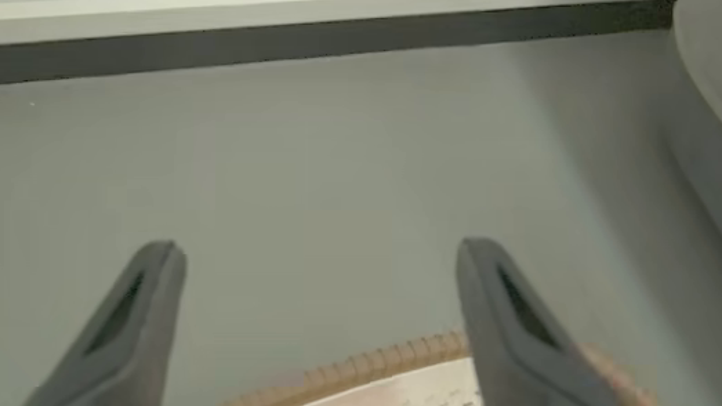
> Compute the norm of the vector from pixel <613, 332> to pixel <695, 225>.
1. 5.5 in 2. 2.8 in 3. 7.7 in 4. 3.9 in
1
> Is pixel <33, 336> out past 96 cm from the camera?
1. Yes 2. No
2
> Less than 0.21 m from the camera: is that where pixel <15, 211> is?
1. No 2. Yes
1
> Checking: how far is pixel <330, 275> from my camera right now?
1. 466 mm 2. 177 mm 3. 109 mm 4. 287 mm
1
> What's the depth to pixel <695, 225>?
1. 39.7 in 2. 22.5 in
2
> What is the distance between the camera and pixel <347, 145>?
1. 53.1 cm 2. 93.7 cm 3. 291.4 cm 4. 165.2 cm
1
